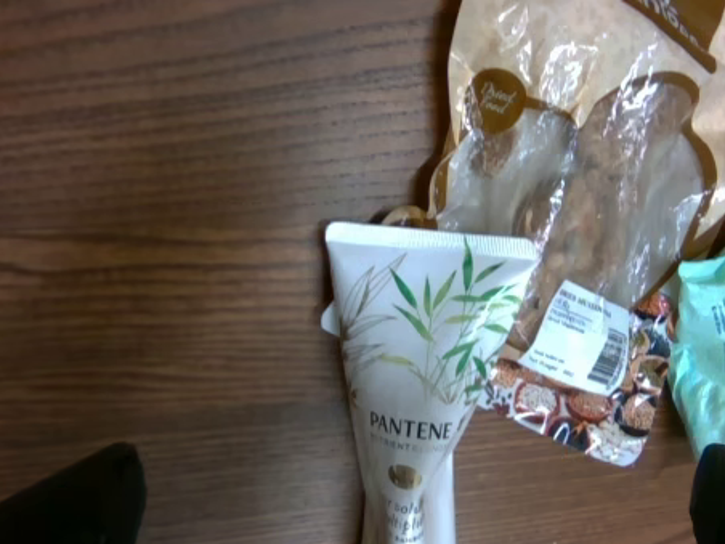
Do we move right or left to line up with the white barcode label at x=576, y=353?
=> right
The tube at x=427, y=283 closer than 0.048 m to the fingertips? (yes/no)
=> no
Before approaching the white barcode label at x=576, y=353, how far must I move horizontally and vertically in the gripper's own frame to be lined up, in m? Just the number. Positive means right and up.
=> [0.070, -0.048]
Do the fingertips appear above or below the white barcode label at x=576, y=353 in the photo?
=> below
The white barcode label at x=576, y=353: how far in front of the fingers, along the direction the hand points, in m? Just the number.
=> 0.113
